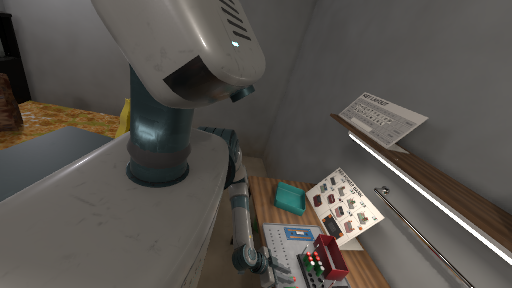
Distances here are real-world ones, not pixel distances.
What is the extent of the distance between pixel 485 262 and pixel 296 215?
0.745 meters

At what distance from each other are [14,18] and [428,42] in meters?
3.414

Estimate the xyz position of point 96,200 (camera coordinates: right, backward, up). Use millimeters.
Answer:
(-146, -175, -52)

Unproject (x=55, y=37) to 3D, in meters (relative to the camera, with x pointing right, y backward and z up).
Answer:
(-2.077, -1.985, 1.103)

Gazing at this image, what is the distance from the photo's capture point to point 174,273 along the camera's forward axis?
15.5cm

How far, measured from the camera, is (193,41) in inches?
3.80

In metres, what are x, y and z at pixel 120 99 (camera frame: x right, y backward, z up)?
(-1.681, -2.378, 0.552)

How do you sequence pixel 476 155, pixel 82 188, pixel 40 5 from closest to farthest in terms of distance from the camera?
pixel 82 188 → pixel 476 155 → pixel 40 5

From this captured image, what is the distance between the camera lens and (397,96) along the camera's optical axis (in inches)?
41.93

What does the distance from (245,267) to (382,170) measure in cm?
90.3

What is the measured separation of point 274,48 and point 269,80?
38.5 centimetres

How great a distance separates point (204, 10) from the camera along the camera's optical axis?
0.101 metres

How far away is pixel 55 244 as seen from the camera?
13.7 cm

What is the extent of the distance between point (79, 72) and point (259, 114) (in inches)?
85.43

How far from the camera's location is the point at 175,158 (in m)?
0.204

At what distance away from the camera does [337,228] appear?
1.080 m

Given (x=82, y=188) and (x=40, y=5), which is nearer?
(x=82, y=188)

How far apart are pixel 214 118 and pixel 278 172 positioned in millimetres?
1159

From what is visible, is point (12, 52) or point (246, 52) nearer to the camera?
point (246, 52)

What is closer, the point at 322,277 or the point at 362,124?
the point at 322,277

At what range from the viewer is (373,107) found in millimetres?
1062

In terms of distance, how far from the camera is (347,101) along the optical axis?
1.441 metres

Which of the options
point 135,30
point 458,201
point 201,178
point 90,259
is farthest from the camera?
point 458,201
